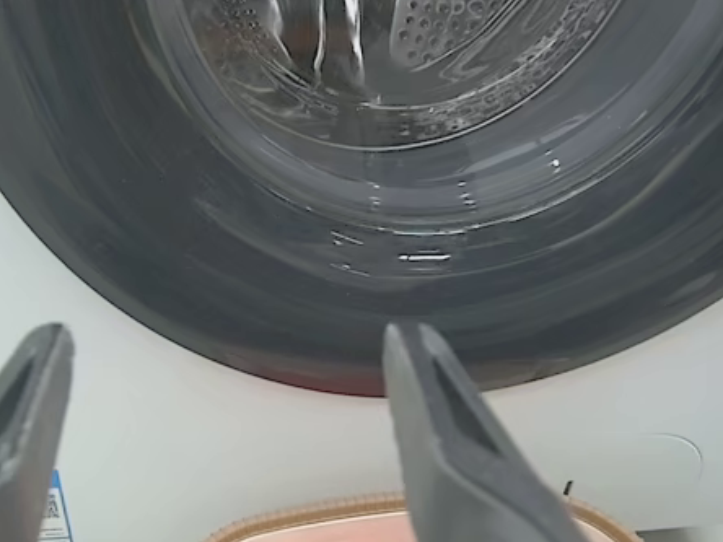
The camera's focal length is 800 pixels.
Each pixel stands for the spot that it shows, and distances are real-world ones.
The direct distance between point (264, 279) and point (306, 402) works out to 12 centimetres.
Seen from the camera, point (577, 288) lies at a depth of 48 centimetres.
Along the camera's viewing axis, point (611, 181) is 47 centimetres out.
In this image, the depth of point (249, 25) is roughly 41 centimetres.
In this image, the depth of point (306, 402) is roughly 52 centimetres.
